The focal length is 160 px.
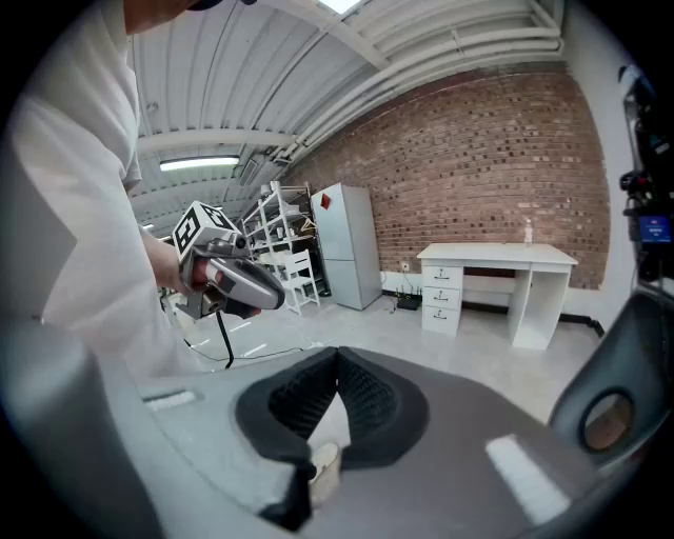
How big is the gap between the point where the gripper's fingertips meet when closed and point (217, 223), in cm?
22.3

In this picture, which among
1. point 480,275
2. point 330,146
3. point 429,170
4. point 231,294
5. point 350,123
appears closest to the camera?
point 231,294

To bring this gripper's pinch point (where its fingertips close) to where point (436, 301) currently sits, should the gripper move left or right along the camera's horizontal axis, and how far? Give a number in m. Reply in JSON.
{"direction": "right", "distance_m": 0.870}

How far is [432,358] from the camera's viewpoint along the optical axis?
106.3cm

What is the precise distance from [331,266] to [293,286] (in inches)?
22.54

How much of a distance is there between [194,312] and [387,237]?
2.137m

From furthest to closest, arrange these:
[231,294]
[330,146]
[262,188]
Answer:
[262,188] > [330,146] > [231,294]

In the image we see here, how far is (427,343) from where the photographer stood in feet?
4.018

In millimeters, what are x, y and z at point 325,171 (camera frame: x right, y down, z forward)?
(-199, -1668, 2456)

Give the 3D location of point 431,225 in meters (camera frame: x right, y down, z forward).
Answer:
(1.051, -0.485, 1.606)

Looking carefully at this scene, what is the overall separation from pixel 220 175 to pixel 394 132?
390.8 cm

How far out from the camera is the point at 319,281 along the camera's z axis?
116.41 inches

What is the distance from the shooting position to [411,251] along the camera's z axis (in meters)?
1.880

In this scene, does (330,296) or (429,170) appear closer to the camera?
(429,170)

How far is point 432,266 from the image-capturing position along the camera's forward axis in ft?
3.914

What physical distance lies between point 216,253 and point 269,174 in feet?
13.002

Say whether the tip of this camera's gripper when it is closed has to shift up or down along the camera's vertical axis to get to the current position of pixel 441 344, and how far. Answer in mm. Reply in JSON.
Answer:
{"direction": "down", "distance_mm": 606}

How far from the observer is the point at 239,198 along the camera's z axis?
4.927 m

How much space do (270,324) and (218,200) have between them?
16.719 feet

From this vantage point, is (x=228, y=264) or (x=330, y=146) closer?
(x=228, y=264)

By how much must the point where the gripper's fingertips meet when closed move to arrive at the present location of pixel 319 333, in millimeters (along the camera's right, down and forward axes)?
(-196, 673, 1608)

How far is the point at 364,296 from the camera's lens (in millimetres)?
2006

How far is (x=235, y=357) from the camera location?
57.39 inches

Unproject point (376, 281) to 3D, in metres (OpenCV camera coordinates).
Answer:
(0.547, 0.180, 2.200)

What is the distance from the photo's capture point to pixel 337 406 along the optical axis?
0.870 meters

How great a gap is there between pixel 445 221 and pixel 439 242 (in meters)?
0.243

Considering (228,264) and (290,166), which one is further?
(290,166)
